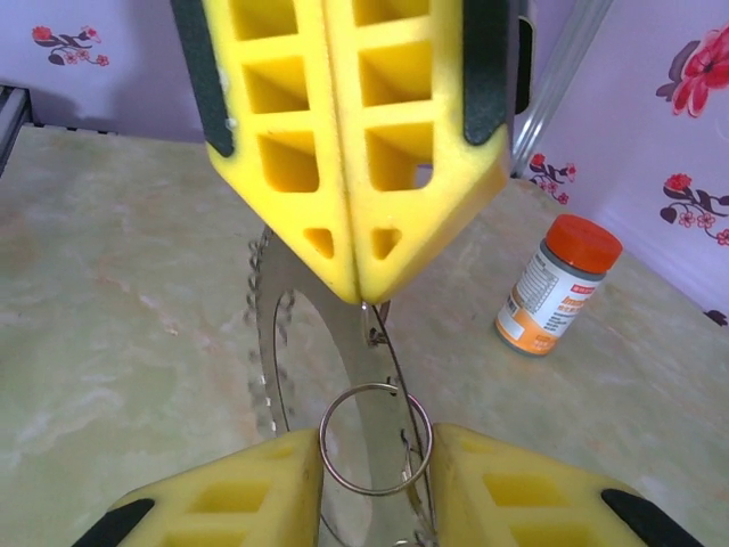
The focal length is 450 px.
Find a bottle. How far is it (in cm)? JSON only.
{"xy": [573, 259], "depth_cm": 31.3}
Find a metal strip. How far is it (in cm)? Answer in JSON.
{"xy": [583, 23], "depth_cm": 68.3}
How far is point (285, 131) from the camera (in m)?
0.071
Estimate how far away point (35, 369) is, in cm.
23.5
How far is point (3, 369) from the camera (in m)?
0.230
